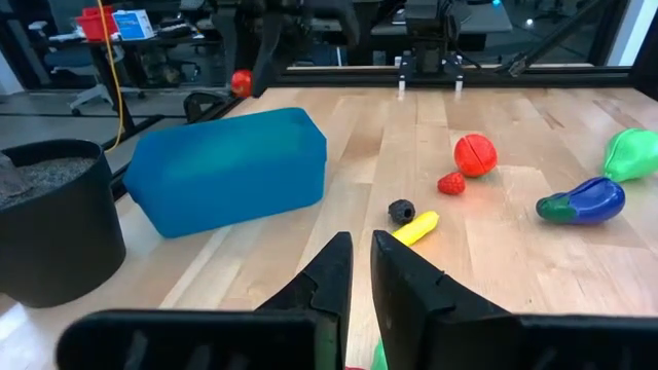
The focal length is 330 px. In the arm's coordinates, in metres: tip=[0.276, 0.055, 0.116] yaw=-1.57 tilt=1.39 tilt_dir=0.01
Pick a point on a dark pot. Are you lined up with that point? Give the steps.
Dark pot: at (51, 222)
Going straight down, the gripper lands: below the picture
Error right in the picture ≈ -0.203 m
Error up in the picture ≈ 0.095 m
Picture right, in the arm's axes = (cos(yaw), sin(yaw)) = (cos(-1.57), sin(-1.57)) = (0.001, -1.000)
Picture up, in the arm's axes = (-sin(yaw), cos(yaw)) = (1.000, 0.001)
Move = error right × picture right + error up × picture up = -0.203 × (0.001, -1.000) + 0.095 × (1.000, 0.001) = (0.095, 0.203) m
New position = tip + move = (0.276, 0.055) + (0.095, 0.203) = (0.371, 0.258) m
Distance to move = √(0.095² + 0.203²) = 0.224 m
Lined up (within 0.02 m)? 0.224 ≥ 0.02, so no
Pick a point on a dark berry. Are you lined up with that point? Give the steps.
Dark berry: at (408, 218)
Going straight down, the gripper lands: below the picture
Error right in the picture ≈ 0.053 m
Error up in the picture ≈ 0.162 m
Picture right, in the arm's axes = (cos(yaw), sin(yaw)) = (cos(-1.57), sin(-1.57)) = (0.001, -1.000)
Picture up, in the arm's axes = (-sin(yaw), cos(yaw)) = (1.000, 0.001)
Move = error right × picture right + error up × picture up = 0.053 × (0.001, -1.000) + 0.162 × (1.000, 0.001) = (0.162, -0.053) m
New position = tip + move = (0.276, 0.055) + (0.162, -0.053) = (0.438, 0.002) m
Distance to move = √(0.162² + (-0.053)²) = 0.170 m
Lined up (within 0.02 m)? 0.170 ≥ 0.02, so no
